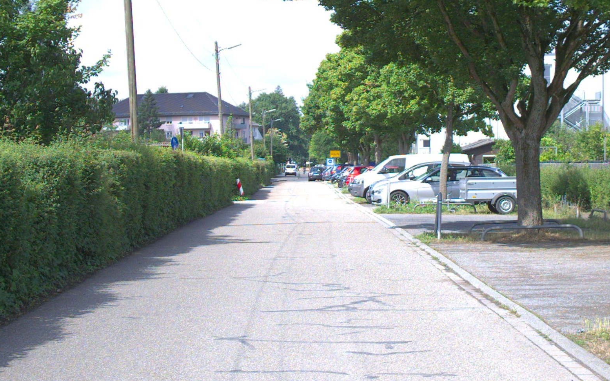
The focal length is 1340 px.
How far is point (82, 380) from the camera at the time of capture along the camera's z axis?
9.31 meters

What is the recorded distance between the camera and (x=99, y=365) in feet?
32.7

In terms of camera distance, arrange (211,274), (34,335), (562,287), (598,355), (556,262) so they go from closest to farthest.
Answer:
1. (598,355)
2. (34,335)
3. (562,287)
4. (211,274)
5. (556,262)

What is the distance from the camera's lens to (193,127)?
53910 mm

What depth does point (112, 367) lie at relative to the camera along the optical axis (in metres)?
9.88

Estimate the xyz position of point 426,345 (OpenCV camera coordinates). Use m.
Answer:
(1.01, 1.28, 11.19)

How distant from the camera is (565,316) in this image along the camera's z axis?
1327 centimetres

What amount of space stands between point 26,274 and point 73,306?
0.63 m

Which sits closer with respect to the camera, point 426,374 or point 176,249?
point 426,374

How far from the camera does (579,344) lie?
1109 centimetres

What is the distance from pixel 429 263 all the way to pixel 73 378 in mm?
11029

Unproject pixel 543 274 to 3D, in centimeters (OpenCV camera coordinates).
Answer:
(318, 112, 1790)

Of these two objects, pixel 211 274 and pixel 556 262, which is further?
pixel 556 262

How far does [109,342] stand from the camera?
11.3m

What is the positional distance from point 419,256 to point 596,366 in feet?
37.1

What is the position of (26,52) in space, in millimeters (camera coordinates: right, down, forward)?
(-4652, -2293, 22421)

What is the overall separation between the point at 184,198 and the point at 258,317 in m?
16.2

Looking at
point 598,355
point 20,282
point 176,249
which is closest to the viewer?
point 598,355

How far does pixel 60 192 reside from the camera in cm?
1587

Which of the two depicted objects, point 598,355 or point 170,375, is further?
point 598,355

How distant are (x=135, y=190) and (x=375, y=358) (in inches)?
432

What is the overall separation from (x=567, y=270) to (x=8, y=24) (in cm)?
964

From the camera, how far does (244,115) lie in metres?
60.8
